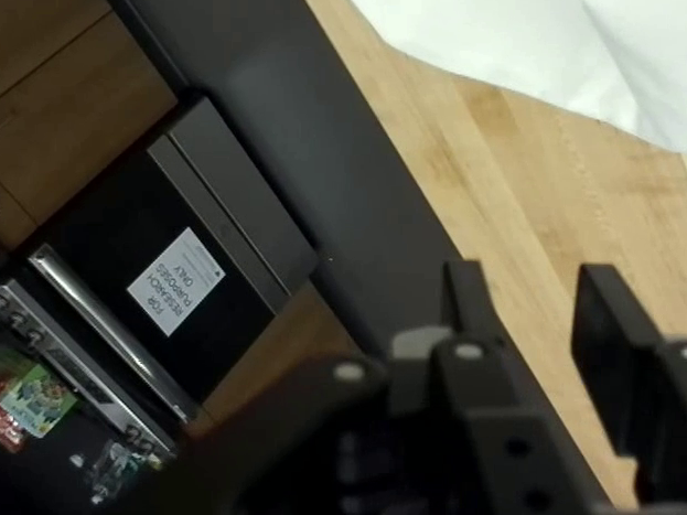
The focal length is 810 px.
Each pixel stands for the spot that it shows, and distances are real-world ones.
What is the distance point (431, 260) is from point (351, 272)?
490 millimetres

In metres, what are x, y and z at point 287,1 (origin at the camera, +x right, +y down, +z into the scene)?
(-0.139, -0.643, 2.023)

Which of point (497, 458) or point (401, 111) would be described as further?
point (401, 111)

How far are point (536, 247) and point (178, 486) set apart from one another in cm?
39.9

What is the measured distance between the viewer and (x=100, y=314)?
2461 mm

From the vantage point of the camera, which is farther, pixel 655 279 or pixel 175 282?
pixel 175 282

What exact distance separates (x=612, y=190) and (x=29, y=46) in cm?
225.5

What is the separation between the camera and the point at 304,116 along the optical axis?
93.38 inches

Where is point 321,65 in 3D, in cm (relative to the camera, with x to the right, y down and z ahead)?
(-5.7, -51.0, 214.0)

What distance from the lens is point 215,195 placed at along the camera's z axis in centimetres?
272.2

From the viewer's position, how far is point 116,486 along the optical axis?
3087 mm

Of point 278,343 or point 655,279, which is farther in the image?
point 278,343

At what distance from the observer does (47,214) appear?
2397 millimetres

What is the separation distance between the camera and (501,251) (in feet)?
1.630

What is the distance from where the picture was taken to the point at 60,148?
240.7 centimetres

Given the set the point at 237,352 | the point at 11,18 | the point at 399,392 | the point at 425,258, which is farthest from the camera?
the point at 237,352

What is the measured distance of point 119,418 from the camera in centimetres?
269.8

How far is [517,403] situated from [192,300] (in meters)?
2.626

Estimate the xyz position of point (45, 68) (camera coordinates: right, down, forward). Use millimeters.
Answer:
(-852, -544, 2365)

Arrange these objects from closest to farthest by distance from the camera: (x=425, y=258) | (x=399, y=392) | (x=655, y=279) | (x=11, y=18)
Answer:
1. (x=399, y=392)
2. (x=655, y=279)
3. (x=11, y=18)
4. (x=425, y=258)

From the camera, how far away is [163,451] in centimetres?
273.9

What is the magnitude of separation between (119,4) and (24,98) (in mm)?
432

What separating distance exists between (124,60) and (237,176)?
523mm
